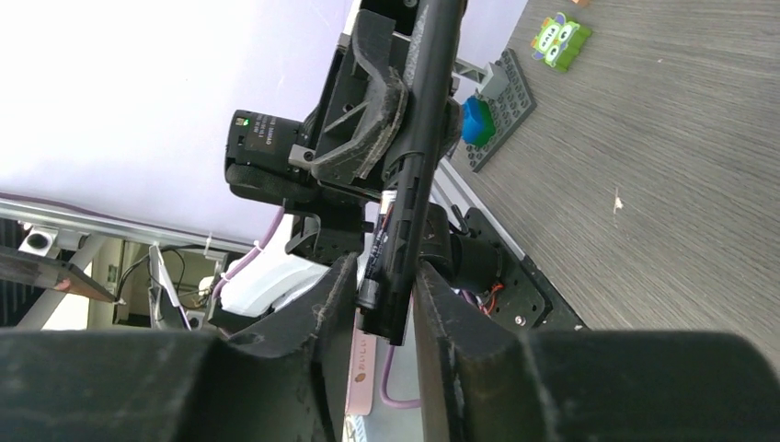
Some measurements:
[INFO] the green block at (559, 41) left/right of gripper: Right.
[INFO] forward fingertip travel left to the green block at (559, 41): 353 mm.
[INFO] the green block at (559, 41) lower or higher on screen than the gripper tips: Higher.
